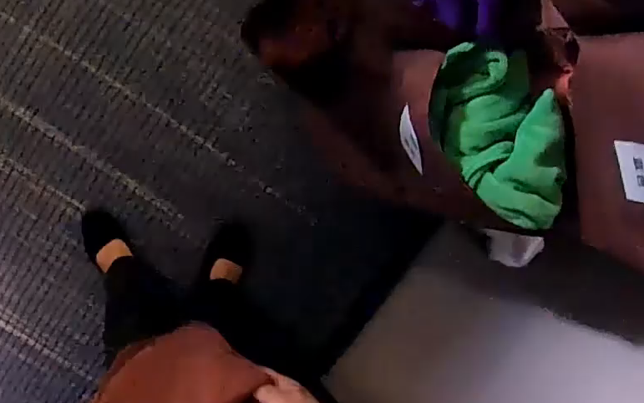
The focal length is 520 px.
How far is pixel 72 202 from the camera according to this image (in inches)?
36.61

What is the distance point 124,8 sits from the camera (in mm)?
897

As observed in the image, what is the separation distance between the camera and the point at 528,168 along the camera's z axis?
1.203 feet

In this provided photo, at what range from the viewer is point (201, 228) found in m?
1.014

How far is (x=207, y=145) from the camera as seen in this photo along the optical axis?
3.259 ft

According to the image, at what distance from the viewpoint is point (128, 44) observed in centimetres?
91.3

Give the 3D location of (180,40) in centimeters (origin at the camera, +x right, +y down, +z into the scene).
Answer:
(-26.1, -31.8, 94.9)

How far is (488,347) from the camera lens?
0.951m

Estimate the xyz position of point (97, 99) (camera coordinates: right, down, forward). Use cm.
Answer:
(-42.3, -20.4, 91.0)

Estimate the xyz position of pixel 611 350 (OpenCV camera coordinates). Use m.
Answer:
(0.573, 0.252, 0.837)

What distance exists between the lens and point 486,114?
388 millimetres

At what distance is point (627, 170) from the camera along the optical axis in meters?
0.295
